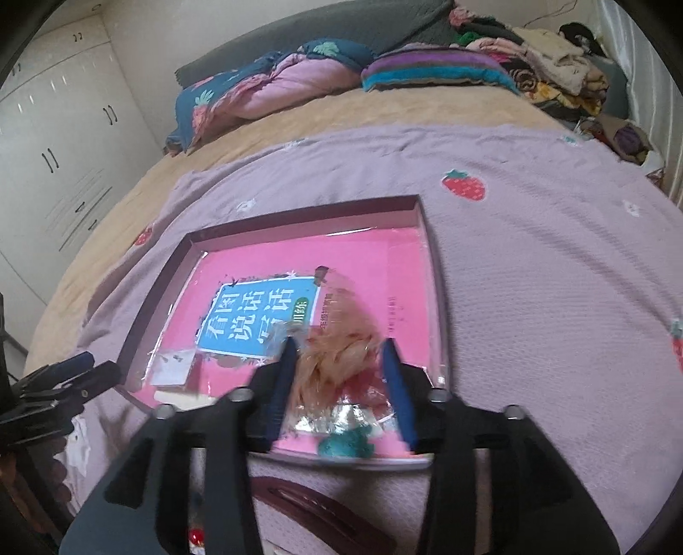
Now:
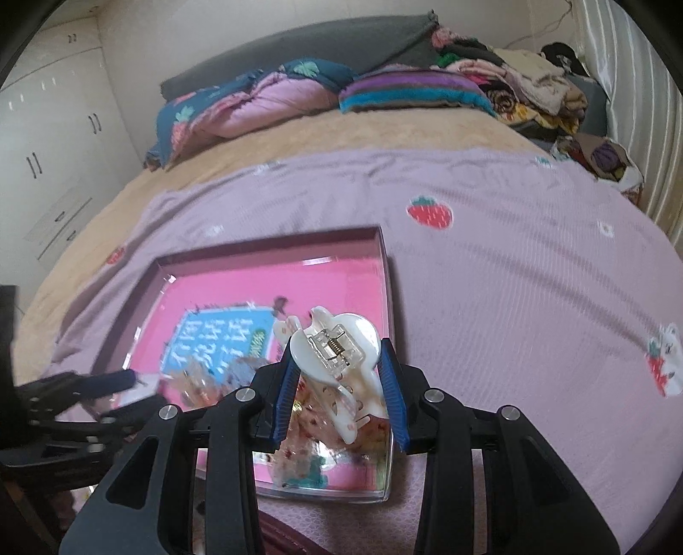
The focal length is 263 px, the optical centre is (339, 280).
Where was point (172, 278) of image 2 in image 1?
[205, 254]
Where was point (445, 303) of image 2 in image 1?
[485, 271]
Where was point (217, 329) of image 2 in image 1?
[256, 300]
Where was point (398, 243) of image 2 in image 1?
[435, 213]
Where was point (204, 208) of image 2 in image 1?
[234, 185]
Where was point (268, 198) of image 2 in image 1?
[300, 172]
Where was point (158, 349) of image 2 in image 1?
[193, 323]
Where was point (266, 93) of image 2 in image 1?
[286, 73]
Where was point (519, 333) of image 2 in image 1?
[555, 302]
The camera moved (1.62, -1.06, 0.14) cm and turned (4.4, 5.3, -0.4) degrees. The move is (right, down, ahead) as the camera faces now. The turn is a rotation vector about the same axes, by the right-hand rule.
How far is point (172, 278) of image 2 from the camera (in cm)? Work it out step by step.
In image 1: (205, 254)
Lens distortion: too large to triangulate
Depth ~ 31.3 cm
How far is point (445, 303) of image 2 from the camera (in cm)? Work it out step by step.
In image 1: (485, 271)
Lens distortion: too large to triangulate
Depth ~ 21.1 cm
